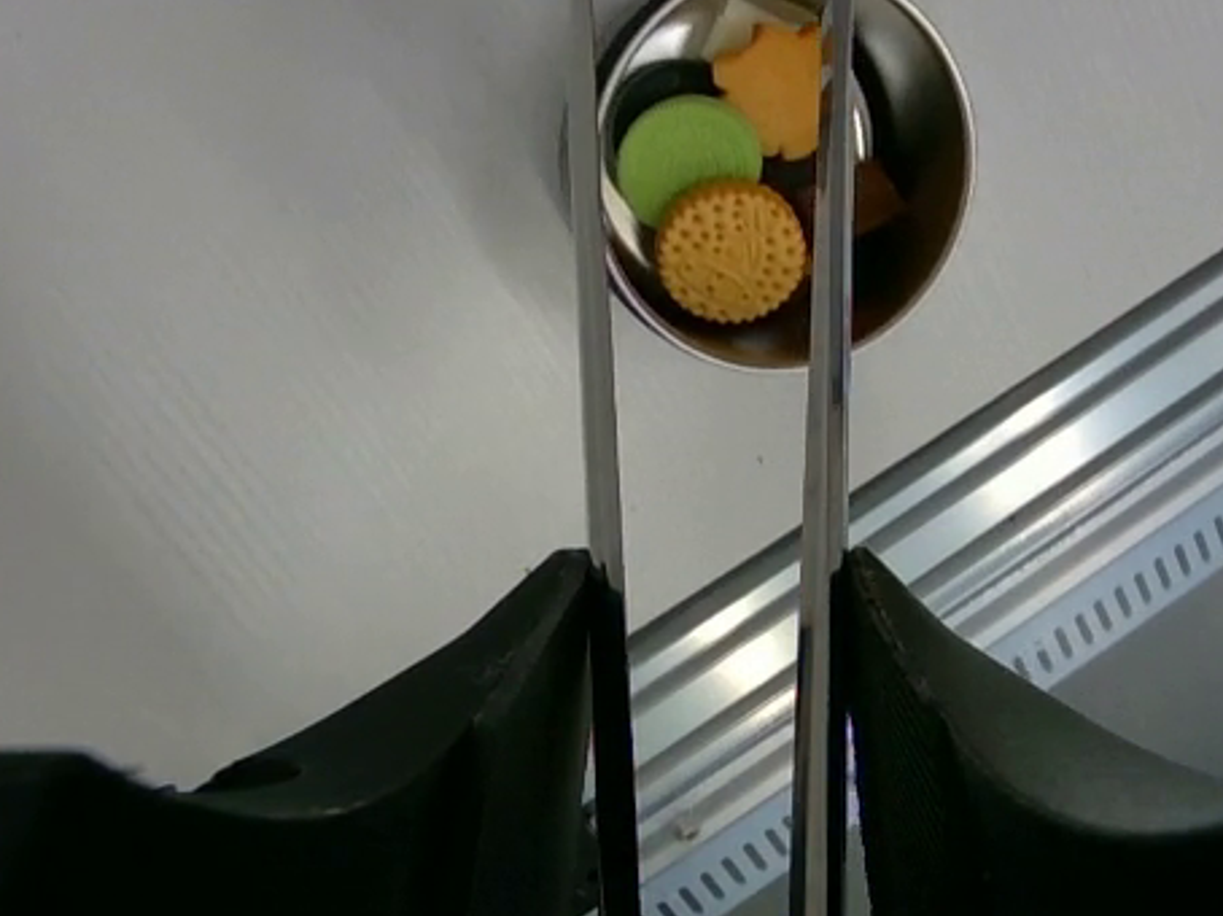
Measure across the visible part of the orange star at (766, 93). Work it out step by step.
True size ≈ 4.0 cm
Opposite edges: (766, 22), (766, 154)
Size in pixels = 154 − 22 = 132 px
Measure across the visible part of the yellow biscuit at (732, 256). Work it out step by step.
True size ≈ 4.7 cm
Opposite edges: (732, 181), (732, 324)
Size in pixels = 324 − 181 = 143 px
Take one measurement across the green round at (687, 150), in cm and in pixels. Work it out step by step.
True size ≈ 4.4 cm
Opposite edges: (618, 183), (747, 122)
Size in pixels = √((747 − 618)² + (183 − 122)²) = 143 px
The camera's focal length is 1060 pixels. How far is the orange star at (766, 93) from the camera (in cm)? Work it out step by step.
Distance = focal length × true size / size in pixels = 1060 × 4.0 / 132 = 32.1 cm
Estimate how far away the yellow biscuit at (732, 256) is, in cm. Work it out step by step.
Distance = focal length × true size / size in pixels = 1060 × 4.7 / 143 = 34.8 cm
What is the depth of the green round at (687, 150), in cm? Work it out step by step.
Distance = focal length × true size / size in pixels = 1060 × 4.4 / 143 = 32.6 cm
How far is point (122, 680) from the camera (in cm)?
35.7
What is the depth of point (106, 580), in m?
0.346
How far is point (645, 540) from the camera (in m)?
0.394
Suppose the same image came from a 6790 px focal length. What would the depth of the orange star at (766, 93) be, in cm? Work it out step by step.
Distance = focal length × true size / size in pixels = 6790 × 4.0 / 132 = 205.8 cm
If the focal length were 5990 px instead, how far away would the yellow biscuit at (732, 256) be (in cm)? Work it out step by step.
Distance = focal length × true size / size in pixels = 5990 × 4.7 / 143 = 196.9 cm
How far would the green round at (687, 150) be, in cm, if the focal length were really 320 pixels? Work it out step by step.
Distance = focal length × true size / size in pixels = 320 × 4.4 / 143 = 9.8 cm
